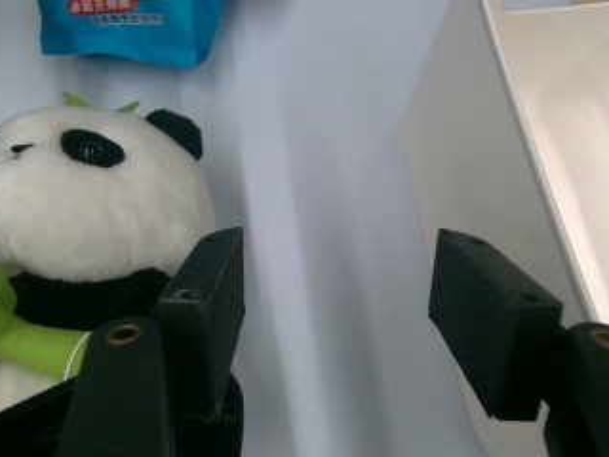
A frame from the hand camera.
How far is the panda at pixel (56, 219) from the box wall at pixel (467, 162)? Tell me briefly.
approx 0.184 m
Estimate how far from the lens point (385, 206) is. Tell me briefly.
0.293 m.
Need depth of the panda at pixel (56, 219) from the camera. Tell me briefly.
Around 0.164 m.
Is the box wall at pixel (467, 162) less than 0.1 m from the camera? Write 1 for yes and 0 for no.
0
What distance separates point (598, 345) from point (67, 351)? Tell me briefly.
Approximately 0.159 m.
